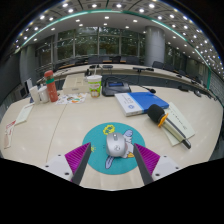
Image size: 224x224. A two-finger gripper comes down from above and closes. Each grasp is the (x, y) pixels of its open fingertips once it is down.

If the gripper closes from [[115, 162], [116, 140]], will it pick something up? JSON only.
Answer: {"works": false, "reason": "finger_hits_object"}

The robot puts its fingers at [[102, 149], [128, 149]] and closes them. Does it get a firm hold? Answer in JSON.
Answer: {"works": true}

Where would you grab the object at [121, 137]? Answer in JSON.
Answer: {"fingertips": [[103, 145], [127, 145]]}

